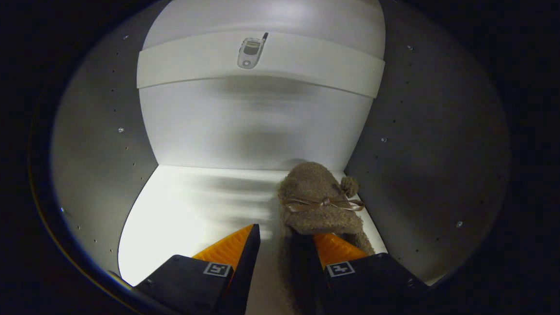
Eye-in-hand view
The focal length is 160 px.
(1) The white shoe cabinet at (x=255, y=125) nearer to the lens than the surface at (x=309, y=64)? Return a boolean.
Solution: False
(2) Which is farther from the spot the photo was taken from, the cabinet floor at (x=188, y=212) or the surface at (x=412, y=129)?
Solution: The cabinet floor at (x=188, y=212).
(3) Give me the range from the camera to the surface at (x=344, y=138).
Solution: 0.230 metres.
(4) Estimate how far from the lens the surface at (x=251, y=172) is.
Solution: 0.256 metres.
(5) In this picture, how far from the camera is the surface at (x=371, y=194)?
Solution: 0.190 metres.
